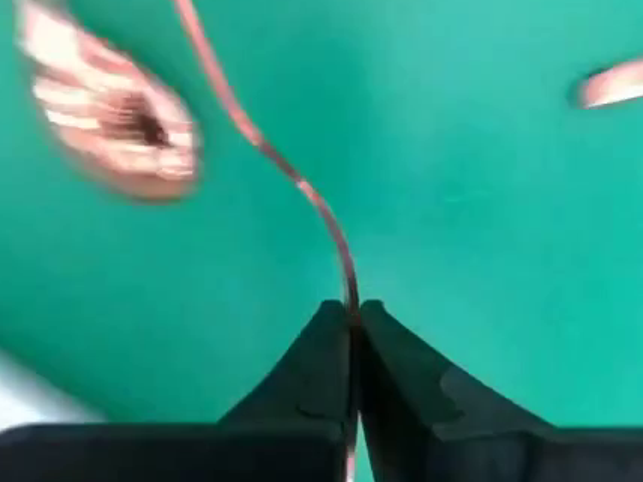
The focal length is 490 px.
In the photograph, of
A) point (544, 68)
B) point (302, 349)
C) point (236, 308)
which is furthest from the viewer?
point (236, 308)

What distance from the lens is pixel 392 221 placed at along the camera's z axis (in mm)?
157

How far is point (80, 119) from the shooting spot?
14.5 centimetres

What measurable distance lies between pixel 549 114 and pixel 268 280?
0.10 m

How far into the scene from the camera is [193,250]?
0.520 ft

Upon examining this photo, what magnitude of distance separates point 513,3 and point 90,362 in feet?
0.59

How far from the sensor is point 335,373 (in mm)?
73

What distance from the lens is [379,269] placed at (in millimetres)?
161

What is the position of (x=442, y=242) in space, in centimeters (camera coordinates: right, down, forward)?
(3.9, 0.1, 15.9)

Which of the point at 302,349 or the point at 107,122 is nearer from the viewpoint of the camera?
the point at 302,349

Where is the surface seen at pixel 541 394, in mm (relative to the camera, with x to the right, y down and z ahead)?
(79, 55, 176)

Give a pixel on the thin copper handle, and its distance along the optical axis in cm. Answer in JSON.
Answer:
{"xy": [350, 277], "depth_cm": 16.0}

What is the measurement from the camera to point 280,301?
165 mm

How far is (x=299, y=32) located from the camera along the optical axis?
0.457 ft

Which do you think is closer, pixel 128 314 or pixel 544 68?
pixel 544 68

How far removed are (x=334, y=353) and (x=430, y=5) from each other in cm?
10.7

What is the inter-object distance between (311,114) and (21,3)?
0.295 feet

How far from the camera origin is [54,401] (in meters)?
0.17
